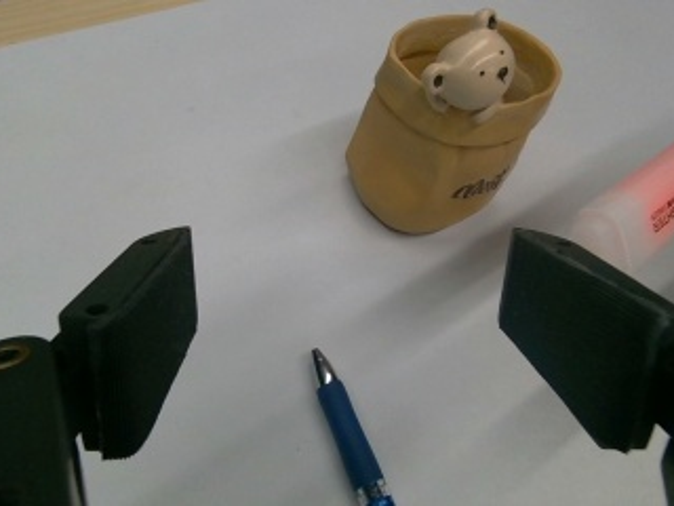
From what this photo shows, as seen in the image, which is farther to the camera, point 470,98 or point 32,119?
point 32,119

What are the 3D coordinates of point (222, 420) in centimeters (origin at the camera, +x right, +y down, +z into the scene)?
(-4.4, 6.5, 17.5)

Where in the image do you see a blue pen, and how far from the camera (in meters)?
(348,429), 0.171 meters

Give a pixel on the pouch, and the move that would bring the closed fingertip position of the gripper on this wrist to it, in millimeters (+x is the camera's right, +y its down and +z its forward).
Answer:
(443, 148), offset (38, -45, 79)

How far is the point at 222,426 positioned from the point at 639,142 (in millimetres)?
311

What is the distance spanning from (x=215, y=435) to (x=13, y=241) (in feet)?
0.44

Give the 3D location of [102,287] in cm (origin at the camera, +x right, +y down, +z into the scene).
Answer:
(-4.0, 0.6, 7.6)

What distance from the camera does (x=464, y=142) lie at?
0.614 ft

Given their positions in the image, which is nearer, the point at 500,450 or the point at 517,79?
the point at 500,450

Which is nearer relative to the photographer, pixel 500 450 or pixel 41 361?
pixel 41 361

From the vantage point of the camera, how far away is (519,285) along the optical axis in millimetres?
101

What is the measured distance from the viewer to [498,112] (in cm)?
18.0

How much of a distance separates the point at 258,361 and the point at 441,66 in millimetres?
133

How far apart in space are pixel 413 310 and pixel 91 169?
18.1cm

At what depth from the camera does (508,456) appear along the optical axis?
0.18m

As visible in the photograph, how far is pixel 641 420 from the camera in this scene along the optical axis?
0.08 metres

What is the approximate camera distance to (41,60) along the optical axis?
0.28 meters

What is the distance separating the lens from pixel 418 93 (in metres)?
0.18

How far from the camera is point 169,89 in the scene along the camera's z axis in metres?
0.28
